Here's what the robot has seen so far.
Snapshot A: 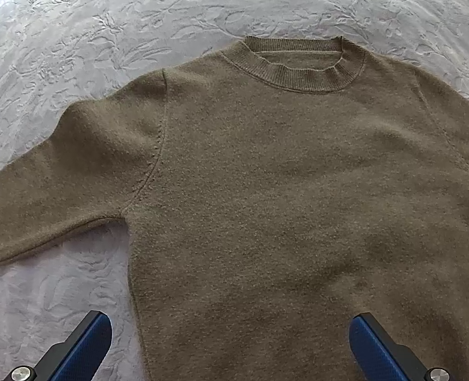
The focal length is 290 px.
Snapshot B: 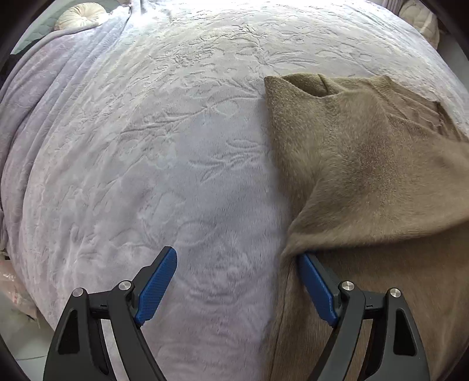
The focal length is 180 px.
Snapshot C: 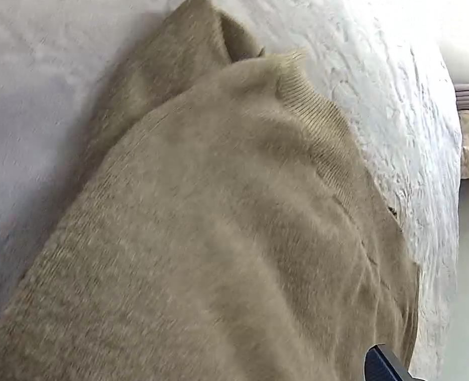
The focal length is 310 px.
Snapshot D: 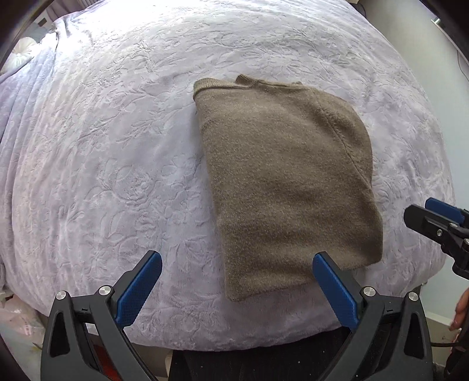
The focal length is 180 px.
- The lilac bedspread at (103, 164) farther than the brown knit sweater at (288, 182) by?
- ~4.3 cm.
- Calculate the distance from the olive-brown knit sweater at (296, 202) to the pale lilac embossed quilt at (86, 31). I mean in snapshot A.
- ~40.8 cm.
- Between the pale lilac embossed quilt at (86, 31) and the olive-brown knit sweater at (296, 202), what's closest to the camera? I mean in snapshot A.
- The olive-brown knit sweater.
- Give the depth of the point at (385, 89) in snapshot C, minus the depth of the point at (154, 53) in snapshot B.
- 21.0 cm.
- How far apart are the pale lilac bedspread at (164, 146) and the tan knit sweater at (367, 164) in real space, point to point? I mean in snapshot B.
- ~18.0 cm.
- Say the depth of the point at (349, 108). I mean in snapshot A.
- ~30.4 cm.
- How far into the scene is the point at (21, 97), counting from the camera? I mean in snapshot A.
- ~33.0 cm.
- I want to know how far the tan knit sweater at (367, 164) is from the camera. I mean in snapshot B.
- ~10.3 cm.
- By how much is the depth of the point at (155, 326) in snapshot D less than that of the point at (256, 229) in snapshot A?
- 9.4 cm.
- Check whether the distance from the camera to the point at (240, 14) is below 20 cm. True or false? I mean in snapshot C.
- False.
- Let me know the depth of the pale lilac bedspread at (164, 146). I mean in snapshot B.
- ~16.7 cm.
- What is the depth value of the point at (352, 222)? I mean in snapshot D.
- ~14.8 cm.
